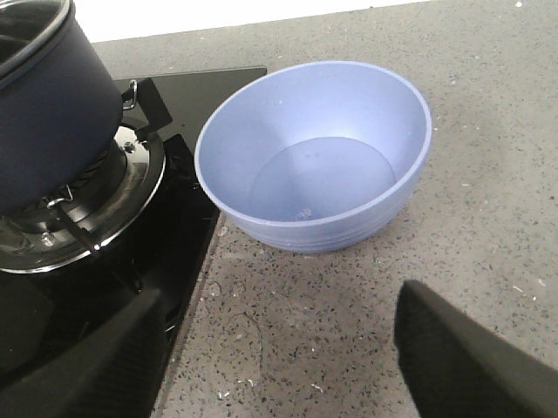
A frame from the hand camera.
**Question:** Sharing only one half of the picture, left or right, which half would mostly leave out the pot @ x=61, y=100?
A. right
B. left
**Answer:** A

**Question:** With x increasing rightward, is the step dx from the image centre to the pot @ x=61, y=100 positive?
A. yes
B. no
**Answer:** B

